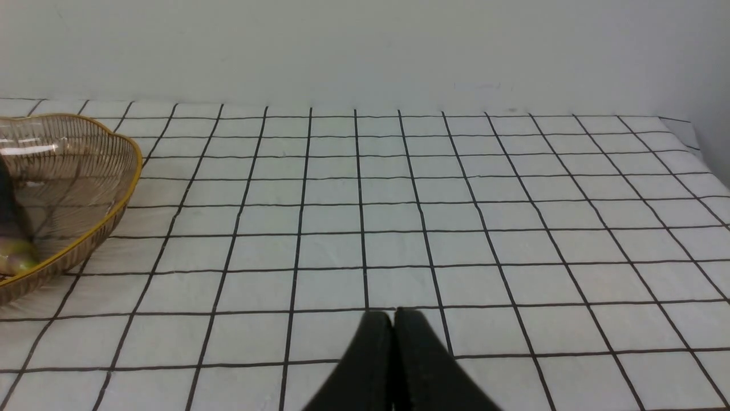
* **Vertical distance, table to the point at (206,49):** 5.9 cm.
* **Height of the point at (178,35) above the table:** 7.3 cm.
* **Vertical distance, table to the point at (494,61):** 5.7 cm.
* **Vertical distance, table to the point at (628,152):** 0.0 cm.
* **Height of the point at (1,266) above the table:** 2.2 cm.
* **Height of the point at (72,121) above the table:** 3.6 cm.
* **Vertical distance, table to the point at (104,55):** 5.0 cm.
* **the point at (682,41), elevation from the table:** 8.4 cm.
